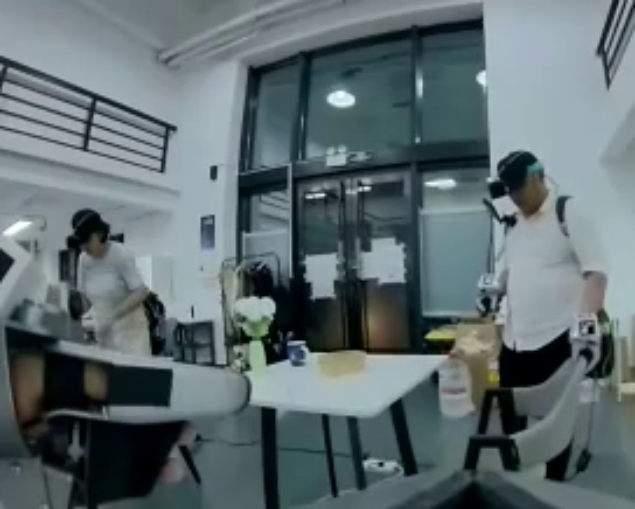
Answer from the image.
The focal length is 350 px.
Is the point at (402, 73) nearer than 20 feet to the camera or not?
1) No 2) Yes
2
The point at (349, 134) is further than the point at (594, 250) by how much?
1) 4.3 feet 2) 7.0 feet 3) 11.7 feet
3
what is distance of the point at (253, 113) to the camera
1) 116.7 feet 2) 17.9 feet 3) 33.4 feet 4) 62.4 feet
2
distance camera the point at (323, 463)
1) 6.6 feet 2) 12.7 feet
1
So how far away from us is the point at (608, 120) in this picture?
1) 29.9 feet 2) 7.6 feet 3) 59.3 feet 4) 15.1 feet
2
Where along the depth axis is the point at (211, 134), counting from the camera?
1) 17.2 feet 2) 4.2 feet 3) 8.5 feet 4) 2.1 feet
1
